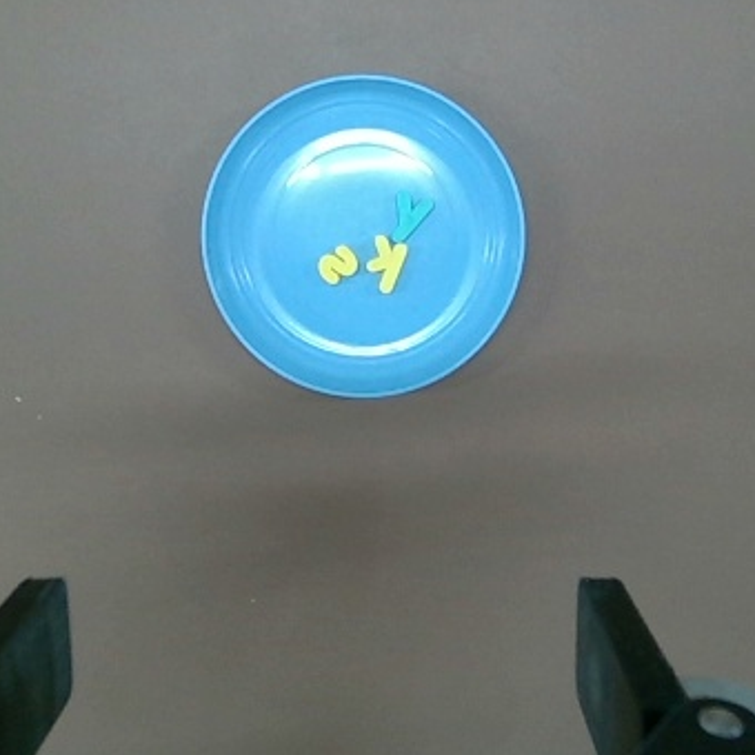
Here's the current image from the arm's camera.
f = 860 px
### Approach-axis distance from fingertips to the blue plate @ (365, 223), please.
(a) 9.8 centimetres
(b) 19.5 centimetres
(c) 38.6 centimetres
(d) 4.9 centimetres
(c)

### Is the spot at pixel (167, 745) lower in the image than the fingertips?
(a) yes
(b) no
(a)

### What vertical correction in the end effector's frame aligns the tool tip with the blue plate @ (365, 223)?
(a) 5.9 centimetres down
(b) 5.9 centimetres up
(b)

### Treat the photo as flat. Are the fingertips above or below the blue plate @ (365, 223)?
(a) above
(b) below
(b)

